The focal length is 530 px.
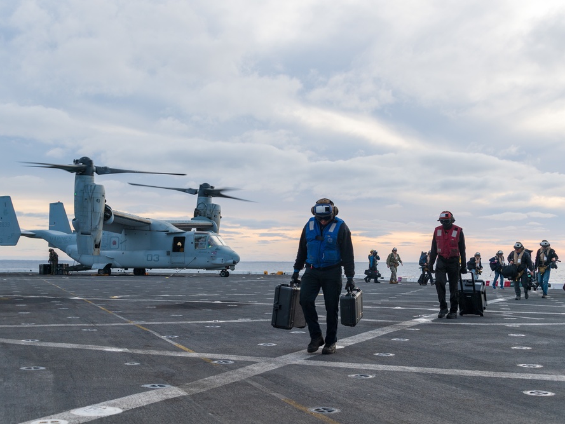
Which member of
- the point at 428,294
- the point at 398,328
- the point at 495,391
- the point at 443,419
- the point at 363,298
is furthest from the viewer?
the point at 428,294

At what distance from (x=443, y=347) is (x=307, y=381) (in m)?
2.87

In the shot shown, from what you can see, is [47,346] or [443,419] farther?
[47,346]

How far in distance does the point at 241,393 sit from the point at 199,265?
34824 mm

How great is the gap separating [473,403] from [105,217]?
34.4 metres

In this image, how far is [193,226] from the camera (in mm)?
45616

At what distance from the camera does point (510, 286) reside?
105ft

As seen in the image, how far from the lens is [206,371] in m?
5.65

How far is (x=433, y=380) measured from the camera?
5.25 metres

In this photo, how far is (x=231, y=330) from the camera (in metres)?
9.04

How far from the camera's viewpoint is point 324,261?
7182 mm

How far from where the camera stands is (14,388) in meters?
4.86

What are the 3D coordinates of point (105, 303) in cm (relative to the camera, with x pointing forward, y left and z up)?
(1481, 493, -255)

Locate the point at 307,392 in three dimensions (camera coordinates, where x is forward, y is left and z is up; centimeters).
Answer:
(476, -22, -162)

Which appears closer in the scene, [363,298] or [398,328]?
[398,328]

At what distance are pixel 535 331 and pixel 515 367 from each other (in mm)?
3714

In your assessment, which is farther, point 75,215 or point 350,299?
point 75,215

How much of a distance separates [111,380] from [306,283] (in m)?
2.97

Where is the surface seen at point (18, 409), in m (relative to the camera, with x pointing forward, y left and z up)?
(4.13, 2.06, -1.54)

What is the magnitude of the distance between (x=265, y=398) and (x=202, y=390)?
64cm

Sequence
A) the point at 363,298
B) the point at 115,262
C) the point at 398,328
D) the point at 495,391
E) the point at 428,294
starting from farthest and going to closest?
the point at 115,262, the point at 428,294, the point at 363,298, the point at 398,328, the point at 495,391

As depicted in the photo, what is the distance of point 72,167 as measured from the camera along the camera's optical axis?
34.4 meters

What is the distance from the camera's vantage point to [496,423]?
152 inches
